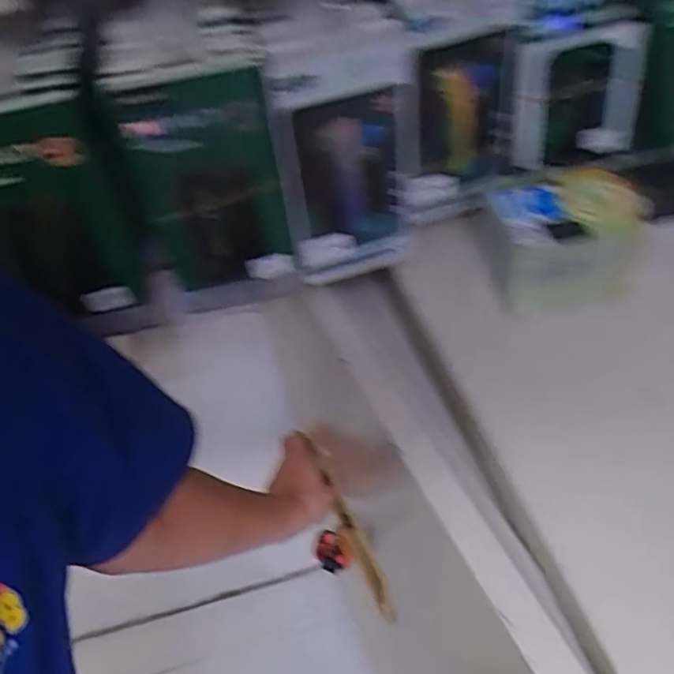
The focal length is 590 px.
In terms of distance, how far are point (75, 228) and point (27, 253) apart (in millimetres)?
37

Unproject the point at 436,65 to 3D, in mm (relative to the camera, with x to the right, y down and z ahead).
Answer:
(67, -183, 401)

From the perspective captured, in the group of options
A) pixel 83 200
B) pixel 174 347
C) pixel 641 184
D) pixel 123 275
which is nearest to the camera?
pixel 83 200

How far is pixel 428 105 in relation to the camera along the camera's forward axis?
1.454 feet

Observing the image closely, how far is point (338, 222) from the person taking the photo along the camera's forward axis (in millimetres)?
431

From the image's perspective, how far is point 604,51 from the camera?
16.89 inches

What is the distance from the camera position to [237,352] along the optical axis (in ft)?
2.468

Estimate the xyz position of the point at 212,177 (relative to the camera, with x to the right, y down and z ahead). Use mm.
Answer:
(-77, -99, 367)

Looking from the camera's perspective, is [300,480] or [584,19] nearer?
[584,19]

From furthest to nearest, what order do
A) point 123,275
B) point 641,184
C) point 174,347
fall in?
point 174,347
point 641,184
point 123,275

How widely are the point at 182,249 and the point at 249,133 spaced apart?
0.097m

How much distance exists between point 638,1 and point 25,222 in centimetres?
43.1

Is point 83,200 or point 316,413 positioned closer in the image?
point 83,200

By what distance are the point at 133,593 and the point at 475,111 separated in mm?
1378

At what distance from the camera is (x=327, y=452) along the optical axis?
773 millimetres

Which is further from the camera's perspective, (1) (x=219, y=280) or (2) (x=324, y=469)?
(2) (x=324, y=469)

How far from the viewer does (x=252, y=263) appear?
1.382ft

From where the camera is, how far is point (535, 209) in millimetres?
439

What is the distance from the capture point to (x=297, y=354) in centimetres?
73.8

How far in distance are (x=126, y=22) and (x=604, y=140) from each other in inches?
14.24

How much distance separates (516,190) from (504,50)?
99 mm

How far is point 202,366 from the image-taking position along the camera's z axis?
0.762m

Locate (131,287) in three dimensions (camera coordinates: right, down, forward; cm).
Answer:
(-14.4, -3.4, 41.4)
